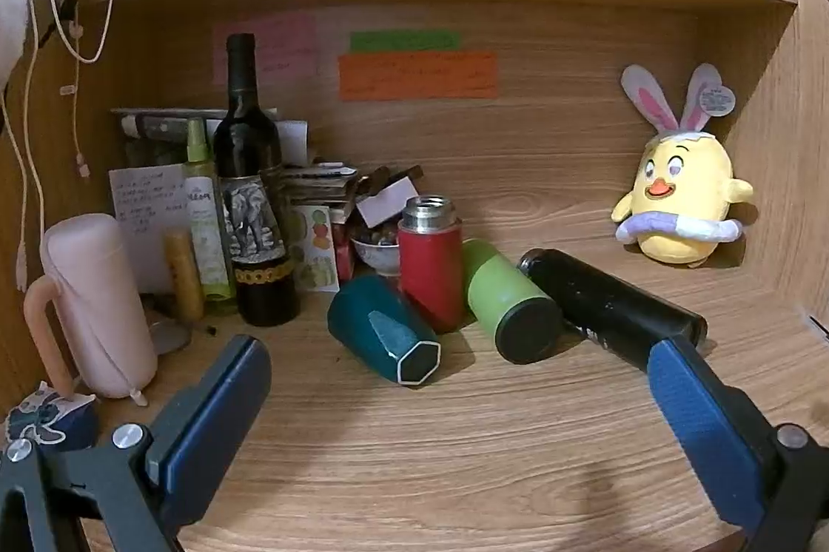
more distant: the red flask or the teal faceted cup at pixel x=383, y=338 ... the red flask
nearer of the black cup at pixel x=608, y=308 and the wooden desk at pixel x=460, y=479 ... the wooden desk
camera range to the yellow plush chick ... 51.6 cm
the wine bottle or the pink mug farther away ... the wine bottle
